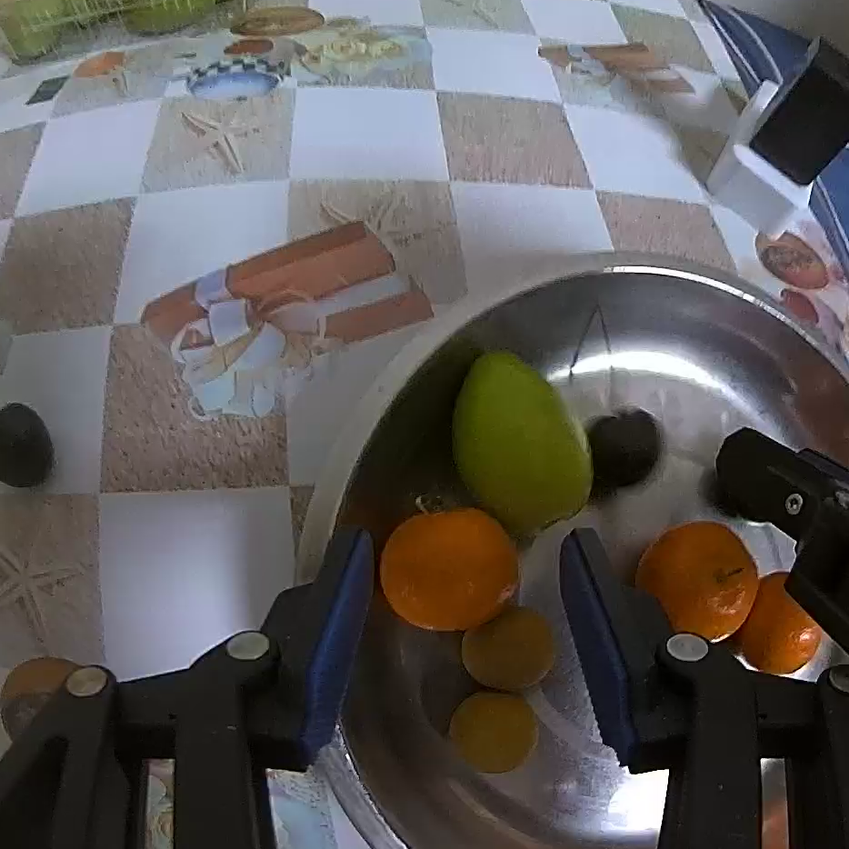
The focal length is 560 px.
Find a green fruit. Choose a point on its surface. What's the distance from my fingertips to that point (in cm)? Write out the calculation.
Where the fingertips would meet: at (459, 538), depth: about 13.1 cm
Green fruit: at (519, 444), depth: about 15.1 cm
Ahead = object depth - fingertip depth = 15.1 - 13.1 = 2.0 cm
Right of the fingertips: about 1.6 cm
Down from the fingertips: about -2.1 cm
Straight-line distance = sqrt(ahead^2 + right^2 + down^2) = sqrt(2.0^2 + 1.6^2 + (-2.1)^2) = 3.3 cm
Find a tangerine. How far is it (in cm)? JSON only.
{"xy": [448, 568], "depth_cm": 13.4}
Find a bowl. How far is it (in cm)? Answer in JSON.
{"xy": [544, 846], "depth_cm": 13.1}
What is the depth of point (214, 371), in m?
0.17
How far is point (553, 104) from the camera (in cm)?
25.4
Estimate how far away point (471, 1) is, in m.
0.28
